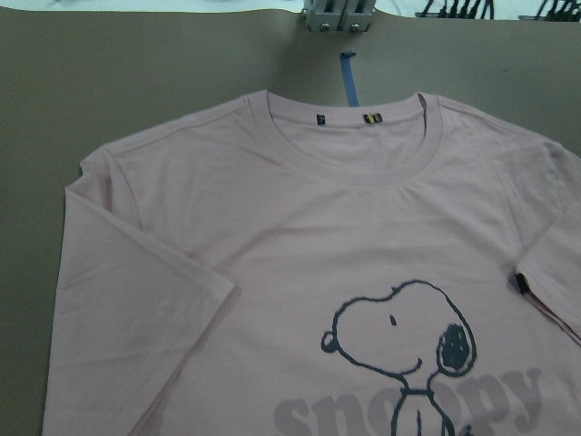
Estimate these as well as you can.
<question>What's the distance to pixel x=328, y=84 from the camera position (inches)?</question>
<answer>Close to 16.5 in.</answer>
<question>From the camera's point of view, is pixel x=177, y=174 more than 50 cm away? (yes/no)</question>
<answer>No.</answer>
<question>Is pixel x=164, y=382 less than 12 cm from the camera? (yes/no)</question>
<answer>No.</answer>
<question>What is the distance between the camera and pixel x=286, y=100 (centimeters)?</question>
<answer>Somewhere near 40.4 cm.</answer>
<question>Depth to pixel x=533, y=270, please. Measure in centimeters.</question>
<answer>It's roughly 36.9 cm from the lens.</answer>
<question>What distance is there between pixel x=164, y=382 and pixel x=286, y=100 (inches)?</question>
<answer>Looks like 10.5 in.</answer>
